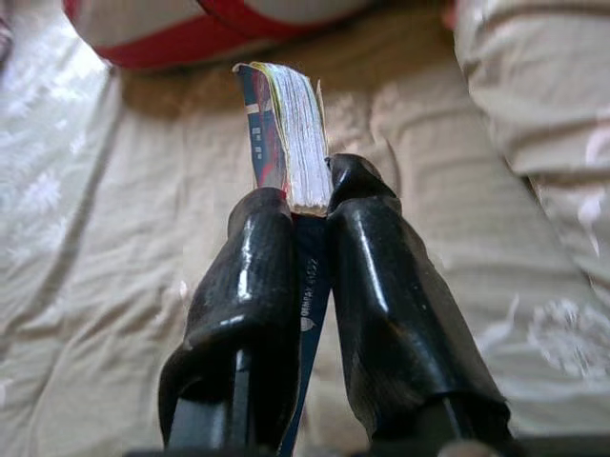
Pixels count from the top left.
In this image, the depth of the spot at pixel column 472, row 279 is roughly 33.6 cm.
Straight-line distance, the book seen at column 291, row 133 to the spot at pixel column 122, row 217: 47.6 cm.
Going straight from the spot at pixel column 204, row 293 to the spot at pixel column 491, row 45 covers 44.3 cm.
